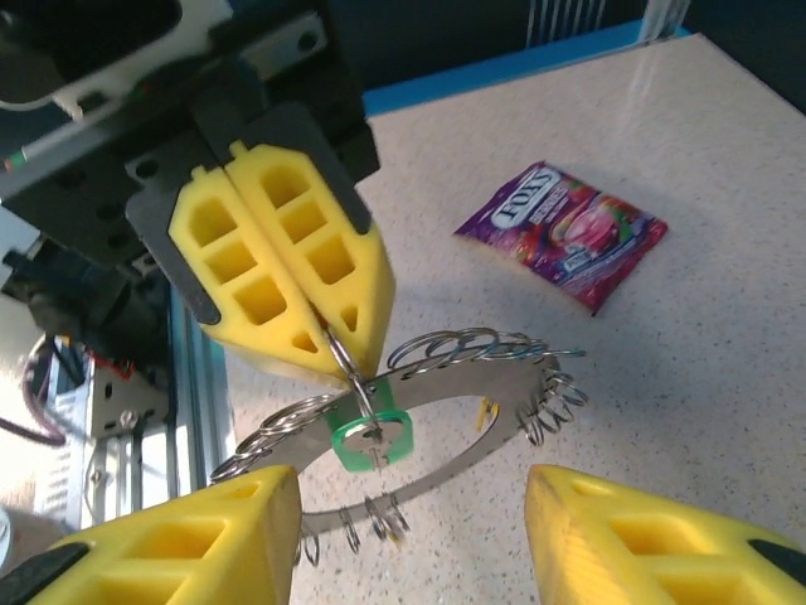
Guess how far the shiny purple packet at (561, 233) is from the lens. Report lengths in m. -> It's roughly 0.474 m from the lens.
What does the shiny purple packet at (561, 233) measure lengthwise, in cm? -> Around 16.1 cm long.
